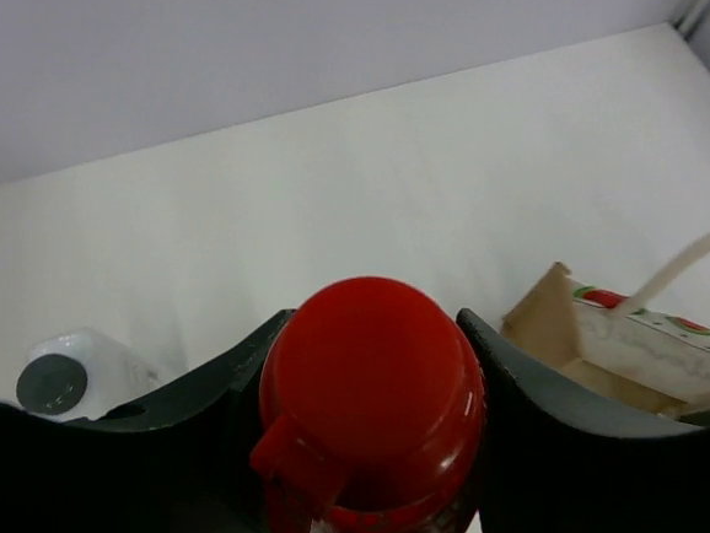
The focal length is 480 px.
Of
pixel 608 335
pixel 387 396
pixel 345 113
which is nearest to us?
pixel 387 396

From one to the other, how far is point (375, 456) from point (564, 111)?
2.044ft

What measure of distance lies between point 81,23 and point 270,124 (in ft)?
0.733

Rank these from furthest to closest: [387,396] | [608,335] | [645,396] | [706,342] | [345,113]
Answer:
[345,113] → [645,396] → [608,335] → [706,342] → [387,396]

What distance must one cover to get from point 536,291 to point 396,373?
327mm

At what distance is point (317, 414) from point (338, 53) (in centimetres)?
52.8

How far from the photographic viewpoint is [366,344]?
0.080 metres

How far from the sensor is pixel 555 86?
1.989 feet

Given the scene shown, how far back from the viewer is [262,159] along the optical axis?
1.887ft

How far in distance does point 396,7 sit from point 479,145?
0.598ft

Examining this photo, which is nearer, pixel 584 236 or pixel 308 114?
pixel 584 236

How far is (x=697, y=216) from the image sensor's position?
52.4 centimetres

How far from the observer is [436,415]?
72 millimetres

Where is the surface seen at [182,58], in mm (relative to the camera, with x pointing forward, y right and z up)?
(482, -173, 209)

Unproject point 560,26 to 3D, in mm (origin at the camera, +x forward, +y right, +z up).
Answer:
(585, 259, 302)

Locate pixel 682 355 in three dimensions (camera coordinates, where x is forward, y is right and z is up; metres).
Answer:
(0.353, 0.249, -0.068)

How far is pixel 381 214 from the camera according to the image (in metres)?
0.538

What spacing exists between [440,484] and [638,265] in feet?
1.701

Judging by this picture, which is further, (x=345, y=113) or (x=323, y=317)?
(x=345, y=113)

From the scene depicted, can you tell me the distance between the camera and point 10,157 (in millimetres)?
536

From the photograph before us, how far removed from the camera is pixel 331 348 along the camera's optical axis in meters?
0.080

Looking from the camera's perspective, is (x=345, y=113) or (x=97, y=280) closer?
(x=97, y=280)

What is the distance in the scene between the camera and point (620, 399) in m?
0.439
